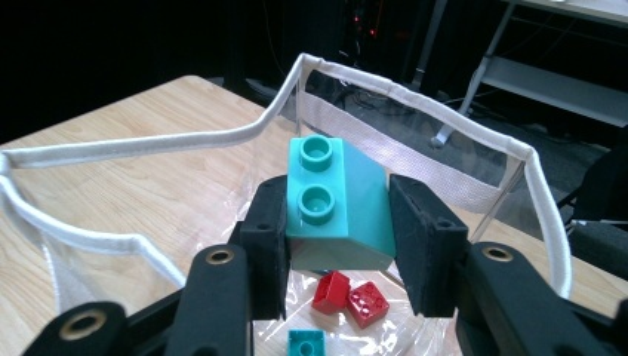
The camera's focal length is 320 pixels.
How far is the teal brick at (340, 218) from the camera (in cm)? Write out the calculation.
Actual size ≈ 4.0 cm
Edges: (340, 138), (340, 269)
Apparent size = 269 - 138 = 131 px
Depth = focal length × actual size / apparent size = 320 × 4.0 / 131 = 9.8 cm
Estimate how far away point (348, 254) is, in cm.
9.2
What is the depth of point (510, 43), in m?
1.633
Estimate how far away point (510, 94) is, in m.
1.863
